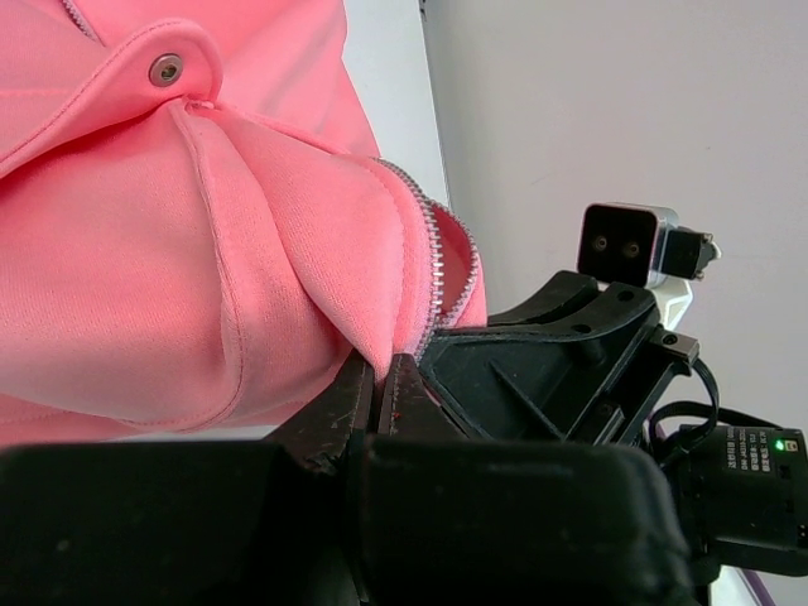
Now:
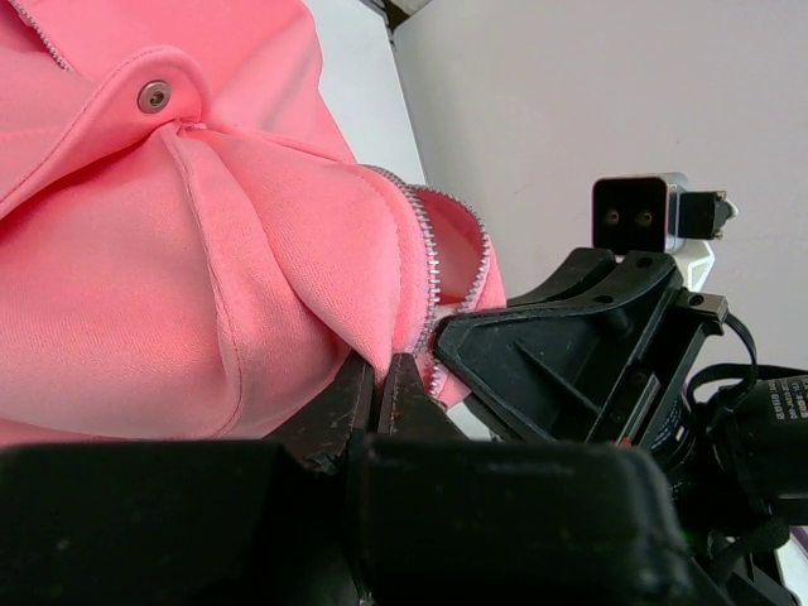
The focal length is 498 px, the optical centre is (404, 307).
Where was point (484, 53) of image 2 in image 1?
[517, 32]
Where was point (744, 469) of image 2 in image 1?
moved
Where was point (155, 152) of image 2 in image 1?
[163, 126]
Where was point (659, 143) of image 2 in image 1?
[686, 147]
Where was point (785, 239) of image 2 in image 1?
[802, 261]
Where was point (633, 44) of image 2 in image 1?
[673, 40]
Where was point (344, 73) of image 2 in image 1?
[369, 40]
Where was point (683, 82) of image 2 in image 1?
[720, 86]
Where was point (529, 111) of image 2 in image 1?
[556, 99]
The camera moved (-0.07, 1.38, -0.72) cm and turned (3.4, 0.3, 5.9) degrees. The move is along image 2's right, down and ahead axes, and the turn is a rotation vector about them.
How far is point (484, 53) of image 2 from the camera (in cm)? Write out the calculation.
Same point in image 1: (517, 32)
Lens distortion: small
With the camera's turn undone = (517, 32) rotated by (-3.4, -0.3, -5.9) degrees = (484, 60)
Shift in y = 60 − 53 = 7 px, too small to triangulate
Depth ≈ 74.7 cm
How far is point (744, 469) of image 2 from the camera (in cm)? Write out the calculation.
Same point in image 1: it moved, so can't triangulate
Depth ≈ 23.7 cm
